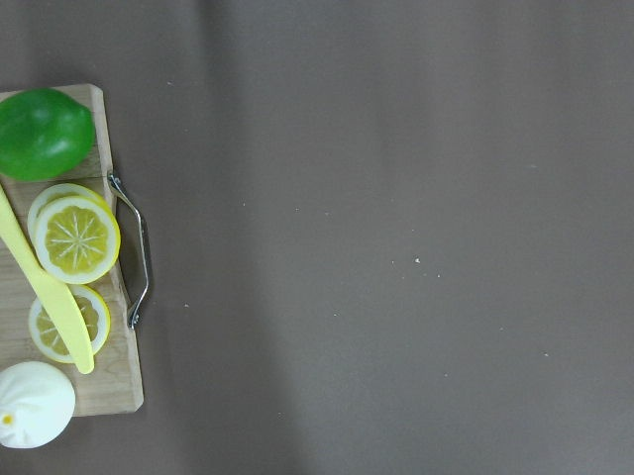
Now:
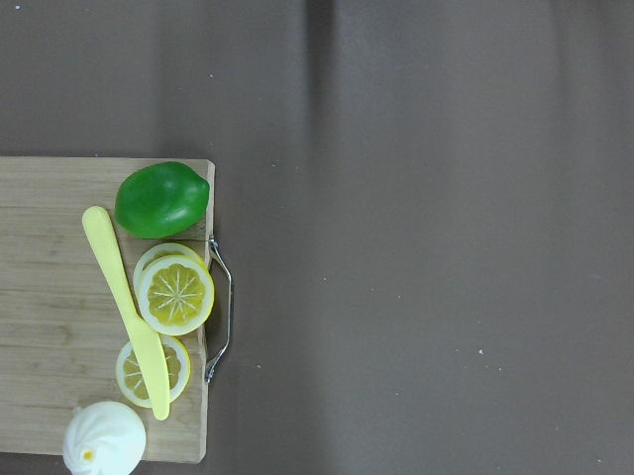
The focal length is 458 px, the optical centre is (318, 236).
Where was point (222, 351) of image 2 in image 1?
[142, 295]
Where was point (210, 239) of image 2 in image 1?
[109, 175]
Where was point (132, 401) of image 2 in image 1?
[52, 358]
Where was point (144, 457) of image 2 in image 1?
[76, 413]
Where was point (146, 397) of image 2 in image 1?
[66, 352]
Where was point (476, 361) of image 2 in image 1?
[414, 271]
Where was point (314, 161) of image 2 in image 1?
[214, 73]
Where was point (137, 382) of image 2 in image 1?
[54, 338]
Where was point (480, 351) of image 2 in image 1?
[417, 260]
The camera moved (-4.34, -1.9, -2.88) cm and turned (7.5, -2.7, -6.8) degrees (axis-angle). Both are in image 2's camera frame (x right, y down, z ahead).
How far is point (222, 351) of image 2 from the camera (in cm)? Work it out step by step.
Match in image 1: (142, 295)
Lens distortion: small
Corrected for the turn = (142, 295) rotated by (-7.5, 2.7, 6.8) degrees = (153, 335)
Disparity in x = 153 - 222 = -69 px
Pixels from centre = 153 - 318 = -165 px
Depth = (focal length * move right - pixels from centre * move ahead) / disparity = (458 * (-4.34) - (-165) * (-2.88)) / (-69) = (-1987.72 - 475.2) / (-69) = -2462.92 / (-69) = 35.7 cm
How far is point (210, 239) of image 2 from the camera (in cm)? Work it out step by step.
Match in image 1: (109, 175)
Lens distortion: small
Corrected for the turn = (109, 175) rotated by (-7.5, 2.7, 6.8) degrees = (142, 214)
Disparity in x = 142 - 210 = -68 px
Pixels from centre = 142 - 318 = -176 px
Depth = (focal length * move right - pixels from centre * move ahead) / disparity = (458 * (-4.34) - (-176) * (-2.88)) / (-68) = (-1987.72 - 506.88) / (-68) = -2494.6 / (-68) = 36.7 cm
